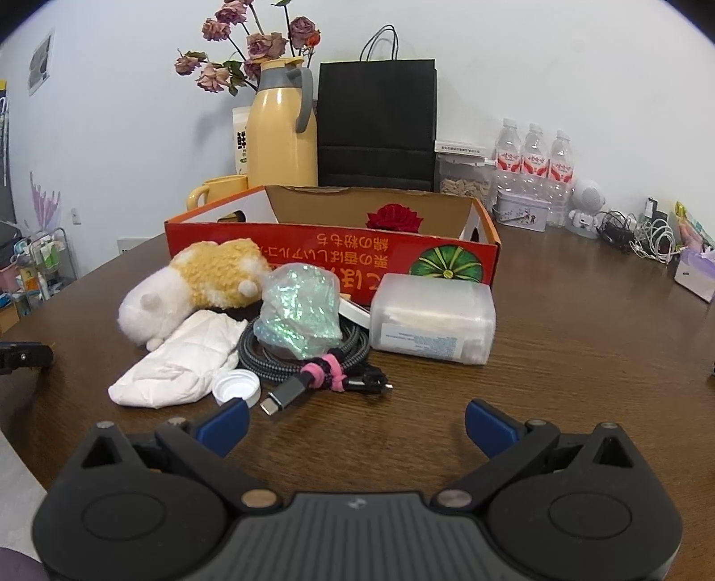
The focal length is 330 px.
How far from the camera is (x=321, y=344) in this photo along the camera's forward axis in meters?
0.208

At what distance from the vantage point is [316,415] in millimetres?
186

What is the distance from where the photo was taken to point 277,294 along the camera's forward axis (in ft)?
0.653

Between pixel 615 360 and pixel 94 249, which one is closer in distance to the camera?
pixel 615 360

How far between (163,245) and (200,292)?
0.314 m

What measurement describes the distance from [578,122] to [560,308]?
57.3cm

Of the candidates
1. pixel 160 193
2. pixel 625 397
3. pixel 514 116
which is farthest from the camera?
pixel 160 193

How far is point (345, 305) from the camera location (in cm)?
23.4

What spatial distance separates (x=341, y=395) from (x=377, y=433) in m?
0.036

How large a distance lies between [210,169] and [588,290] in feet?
3.235

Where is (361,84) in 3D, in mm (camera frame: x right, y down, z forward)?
(6, -488, 556)

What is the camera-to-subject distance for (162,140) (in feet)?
2.738

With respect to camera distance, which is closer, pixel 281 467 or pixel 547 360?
pixel 281 467

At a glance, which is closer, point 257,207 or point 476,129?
point 257,207

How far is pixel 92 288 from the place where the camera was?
33.8 cm

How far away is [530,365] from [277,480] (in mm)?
192

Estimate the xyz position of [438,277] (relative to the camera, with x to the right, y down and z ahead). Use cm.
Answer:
(6.4, -3.6, 26.1)

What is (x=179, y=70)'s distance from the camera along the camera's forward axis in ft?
1.751

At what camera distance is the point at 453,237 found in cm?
45.5

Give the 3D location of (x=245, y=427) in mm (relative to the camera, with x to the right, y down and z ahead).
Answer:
(-46, 42, 124)

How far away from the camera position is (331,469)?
15.4 centimetres

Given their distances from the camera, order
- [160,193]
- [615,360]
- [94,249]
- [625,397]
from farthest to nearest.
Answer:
[94,249] > [160,193] > [615,360] > [625,397]

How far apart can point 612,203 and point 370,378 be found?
794 mm
